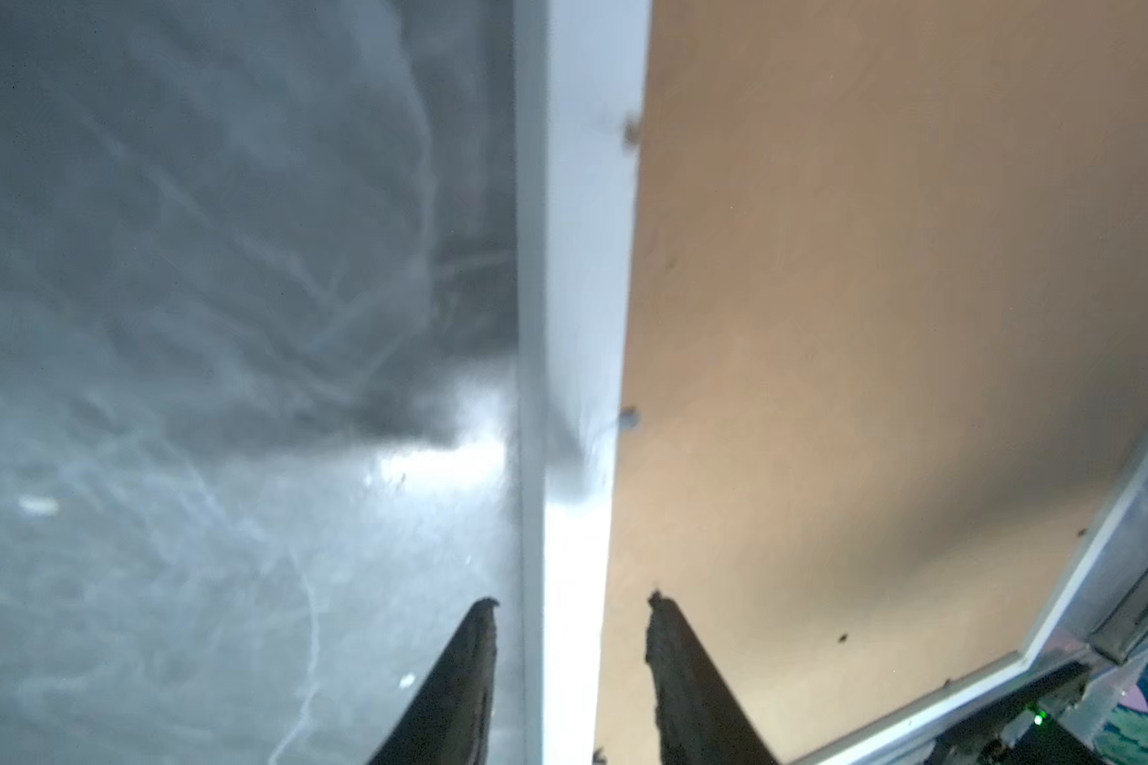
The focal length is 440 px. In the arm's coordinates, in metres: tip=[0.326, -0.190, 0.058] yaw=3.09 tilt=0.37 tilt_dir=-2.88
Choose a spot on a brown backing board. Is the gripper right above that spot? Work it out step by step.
Brown backing board: pixel (933, 256)
Going straight down, the gripper lands at: (524, 508)
Gap right in the picture ≈ 0.128 m
Gap up in the picture ≈ 0.067 m
Picture right, in the arm's axes = (cos(yaw), sin(yaw)) = (cos(3.09), sin(3.09)) = (-0.999, 0.052)
Picture up, in the arm's axes = (-sin(yaw), cos(yaw)) = (-0.052, -0.999)
Move = gap right × picture right + gap up × picture up = 0.128 × (-0.999, 0.052) + 0.067 × (-0.052, -0.999) = (-0.131, -0.060) m
Target = tip + move = (0.326, -0.190) + (-0.131, -0.060) = (0.195, -0.250) m
Length of the move = √((-0.131)² + (-0.060)²) = 0.144 m
Lined up (within 0.02 m)? 0.144 ≥ 0.02, so no
